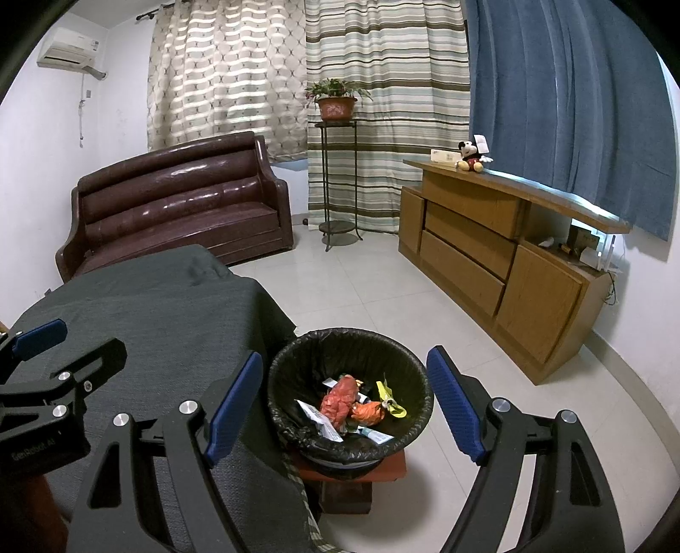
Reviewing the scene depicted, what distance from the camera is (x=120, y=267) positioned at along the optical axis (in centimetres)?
49.1

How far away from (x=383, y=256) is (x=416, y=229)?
1.158ft

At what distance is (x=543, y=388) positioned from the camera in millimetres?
750

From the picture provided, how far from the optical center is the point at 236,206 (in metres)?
1.84

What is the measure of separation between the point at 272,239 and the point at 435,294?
1163 millimetres

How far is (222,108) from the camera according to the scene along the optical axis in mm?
1650

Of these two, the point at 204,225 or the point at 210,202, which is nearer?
the point at 204,225

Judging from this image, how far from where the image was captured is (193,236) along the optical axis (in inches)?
58.37

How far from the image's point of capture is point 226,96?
1.61 metres

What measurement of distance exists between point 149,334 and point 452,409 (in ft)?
1.17

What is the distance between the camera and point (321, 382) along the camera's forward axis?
450 mm

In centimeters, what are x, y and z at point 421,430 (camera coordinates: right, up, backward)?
(9.6, -17.9, -27.8)

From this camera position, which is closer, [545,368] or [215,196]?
[545,368]

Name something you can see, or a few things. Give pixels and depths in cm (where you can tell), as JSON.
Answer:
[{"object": "bin", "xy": [293, 370], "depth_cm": 38.7}, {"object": "low red stool", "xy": [383, 468]}]

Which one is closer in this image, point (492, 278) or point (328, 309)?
point (492, 278)

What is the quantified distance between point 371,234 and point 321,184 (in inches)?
24.04

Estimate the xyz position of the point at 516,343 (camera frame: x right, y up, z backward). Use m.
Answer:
(0.699, -0.232, -0.875)

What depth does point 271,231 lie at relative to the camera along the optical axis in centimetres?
176.2
